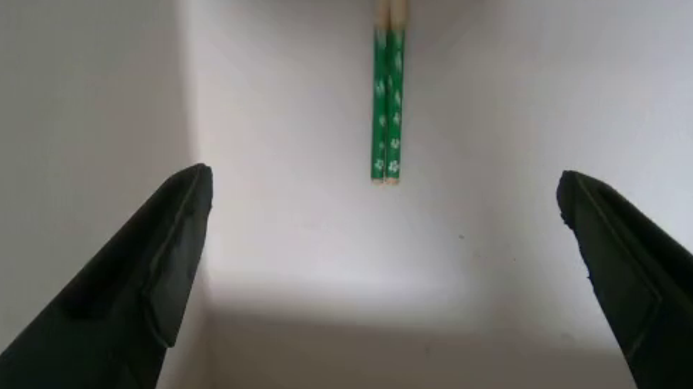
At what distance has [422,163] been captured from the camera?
0.776 ft

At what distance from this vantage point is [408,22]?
8.55 inches

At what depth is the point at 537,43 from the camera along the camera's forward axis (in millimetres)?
212

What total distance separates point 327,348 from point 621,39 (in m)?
0.228

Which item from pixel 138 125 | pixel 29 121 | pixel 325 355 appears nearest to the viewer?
pixel 29 121

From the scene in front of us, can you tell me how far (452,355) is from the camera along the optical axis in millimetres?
270

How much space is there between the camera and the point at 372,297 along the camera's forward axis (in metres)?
0.268

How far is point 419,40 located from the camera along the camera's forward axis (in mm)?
219

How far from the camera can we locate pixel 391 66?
0.221 m

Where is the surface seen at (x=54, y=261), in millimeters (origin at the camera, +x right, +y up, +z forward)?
(-101, -23, 161)

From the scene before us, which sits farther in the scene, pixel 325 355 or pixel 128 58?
pixel 325 355

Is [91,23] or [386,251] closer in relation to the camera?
[91,23]

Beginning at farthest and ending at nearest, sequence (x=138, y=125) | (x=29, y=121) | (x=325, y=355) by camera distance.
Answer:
1. (x=325, y=355)
2. (x=138, y=125)
3. (x=29, y=121)

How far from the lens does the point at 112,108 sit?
0.184 metres

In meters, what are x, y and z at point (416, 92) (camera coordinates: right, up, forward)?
(0.035, 0.050, 0.226)

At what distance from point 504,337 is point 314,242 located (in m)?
0.120

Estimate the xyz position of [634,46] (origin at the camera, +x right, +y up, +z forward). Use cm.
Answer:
(13.0, 6.7, 20.6)

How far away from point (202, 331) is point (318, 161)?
12.5cm

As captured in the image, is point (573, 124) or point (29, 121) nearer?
point (29, 121)

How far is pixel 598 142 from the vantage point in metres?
0.219

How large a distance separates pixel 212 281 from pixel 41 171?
143 millimetres

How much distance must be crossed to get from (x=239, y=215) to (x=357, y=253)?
7.0cm
